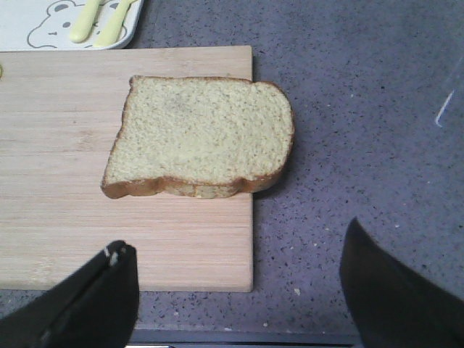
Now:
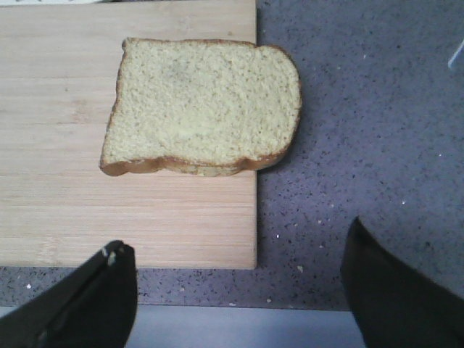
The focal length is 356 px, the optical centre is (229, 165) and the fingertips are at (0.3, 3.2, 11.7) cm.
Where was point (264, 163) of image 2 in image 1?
[259, 183]
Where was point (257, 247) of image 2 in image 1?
[253, 268]
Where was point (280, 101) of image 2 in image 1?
[274, 128]
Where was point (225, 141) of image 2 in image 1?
[222, 163]
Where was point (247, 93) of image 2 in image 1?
[243, 122]
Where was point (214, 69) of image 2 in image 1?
[213, 101]
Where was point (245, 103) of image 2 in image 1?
[241, 130]
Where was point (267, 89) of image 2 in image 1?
[261, 118]
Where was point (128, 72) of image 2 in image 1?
[134, 104]
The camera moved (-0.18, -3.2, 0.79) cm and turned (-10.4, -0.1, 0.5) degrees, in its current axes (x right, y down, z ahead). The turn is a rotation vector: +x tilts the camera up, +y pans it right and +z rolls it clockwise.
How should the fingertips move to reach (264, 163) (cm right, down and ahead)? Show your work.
In image 1: (259, 183)
Lens distortion: small
With the camera's turn undone = (259, 183) rotated by (10.4, 0.1, -0.5) degrees = (260, 118)
Shift in y = 118 - 163 = -45 px
Pixels from centre = 118 - 165 = -47 px
Depth = (focal length * move down - pixels from centre * move ahead) / shift = (356 * (-3.2) - (-47) * 0.79) / (-45) = (-1139.2 - (-37.13)) / (-45) = -1102.07 / (-45) = 24.5 cm
Right of the camera = (x - centre x) * depth / focal length = (264 - 229) * 24.5 / 356 = 2.4 cm
Down from the camera = (y - centre y) * depth / focal length = (163 - 165) * 24.5 / 356 = -0.1 cm
From the fingertips = (right, down, depth) - fingertips = (2.4, -0.1, 24.5) - (0.3, 3.2, 11.7) = (2.1, -3.3, 12.8) cm
Between the fingers? no
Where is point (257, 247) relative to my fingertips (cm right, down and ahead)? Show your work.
In image 1: (253, 268)
Lens distortion: small
With the camera's turn undone = (253, 268) rotated by (10.4, 0.1, -0.5) degrees = (253, 201)
Shift in y = 201 - 247 = -46 px
Pixels from centre = 201 - 165 = 36 px
Depth = (focal length * move down - pixels from centre * move ahead) / shift = (356 * (-3.2) - 36 * 0.79) / (-46) = (-1139.2 - 28.44) / (-46) = -1167.64 / (-46) = 25.4 cm
Right of the camera = (x - centre x) * depth / focal length = (257 - 229) * 25.4 / 356 = 2.0 cm
Down from the camera = (y - centre y) * depth / focal length = (247 - 165) * 25.4 / 356 = 5.9 cm
From the fingertips = (right, down, depth) - fingertips = (2.0, 5.9, 25.4) - (0.3, 3.2, 11.7) = (1.7, 2.7, 13.7) cm
Between the fingers? no
